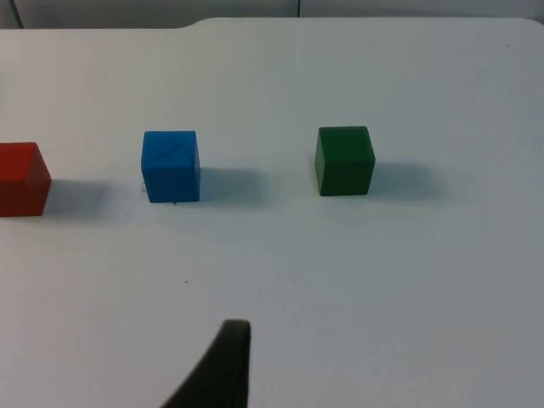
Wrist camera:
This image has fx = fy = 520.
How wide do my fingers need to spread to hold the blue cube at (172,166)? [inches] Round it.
About 2 inches.
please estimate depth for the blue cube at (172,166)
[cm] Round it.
Around 47 centimeters.
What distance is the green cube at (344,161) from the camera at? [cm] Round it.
Looks like 48 centimeters.
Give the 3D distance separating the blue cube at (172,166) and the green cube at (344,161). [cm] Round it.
Roughly 16 centimeters in a straight line.
